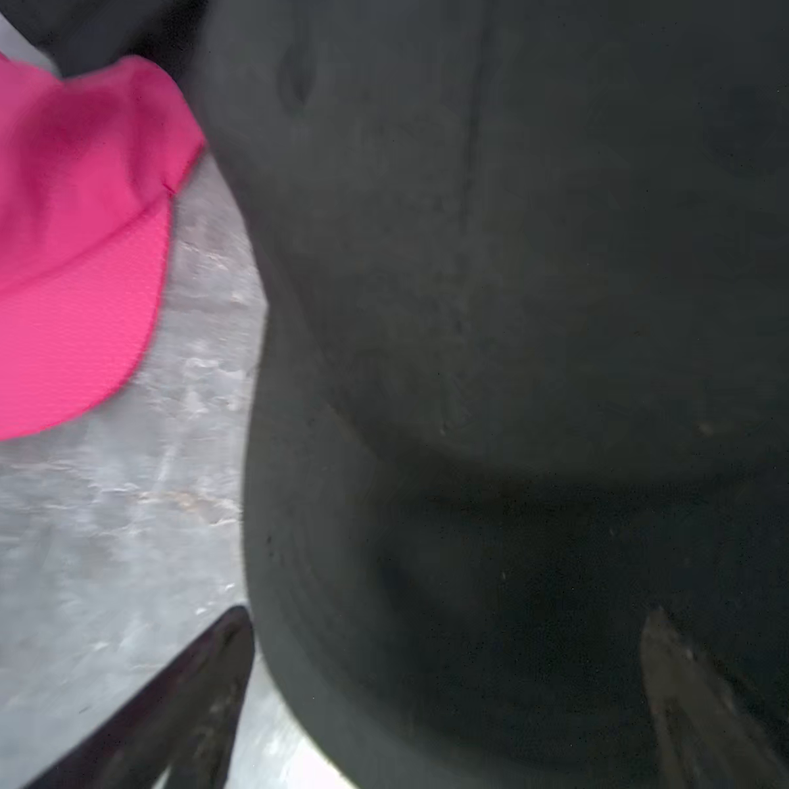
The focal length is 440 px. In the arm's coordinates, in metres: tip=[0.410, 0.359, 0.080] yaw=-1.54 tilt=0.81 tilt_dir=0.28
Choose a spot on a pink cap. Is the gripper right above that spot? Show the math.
Pink cap: at (34, 171)
Spot straight below the gripper: (492, 597)
Error right in the picture ≈ -0.208 m
Error up in the picture ≈ 0.172 m
Picture right, in the arm's axes = (cos(yaw), sin(yaw)) = (cos(-1.54), sin(-1.54)) = (0.031, -1.000)
Picture up, in the arm's axes = (-sin(yaw), cos(yaw)) = (1.000, 0.031)
Move = error right × picture right + error up × picture up = -0.208 × (0.031, -1.000) + 0.172 × (1.000, 0.031) = (0.166, 0.213) m
Goal = tip + move = (0.410, 0.359) + (0.166, 0.213) = (0.576, 0.572) m
Distance to move = √(0.166² + 0.213²) = 0.270 m
Lined up (within 0.02 m)? 0.270 ≥ 0.02, so no
